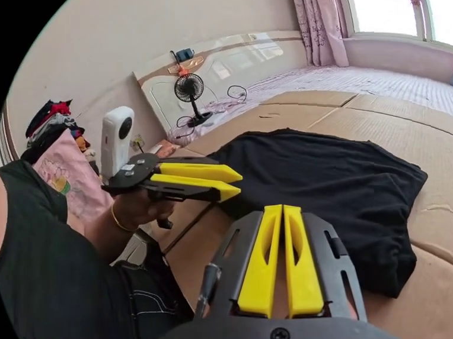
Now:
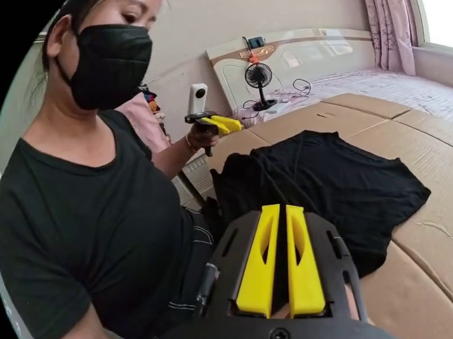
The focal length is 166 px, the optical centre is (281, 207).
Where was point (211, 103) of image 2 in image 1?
[142, 128]
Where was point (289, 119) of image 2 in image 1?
[230, 126]
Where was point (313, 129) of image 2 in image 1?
[259, 130]
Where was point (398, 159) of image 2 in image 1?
[369, 142]
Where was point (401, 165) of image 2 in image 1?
[376, 147]
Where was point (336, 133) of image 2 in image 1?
[288, 129]
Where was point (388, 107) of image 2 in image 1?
[333, 97]
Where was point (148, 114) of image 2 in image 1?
[76, 153]
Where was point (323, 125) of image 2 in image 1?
[269, 124]
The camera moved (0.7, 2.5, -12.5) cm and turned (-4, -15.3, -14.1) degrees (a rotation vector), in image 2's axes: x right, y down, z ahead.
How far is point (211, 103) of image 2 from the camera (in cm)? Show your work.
In image 1: (142, 128)
Lens distortion: too large to triangulate
Depth by eye ~ 135.9 cm
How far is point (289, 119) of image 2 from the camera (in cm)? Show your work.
In image 1: (230, 126)
Lens distortion: too large to triangulate
Depth by eye ~ 87.2 cm
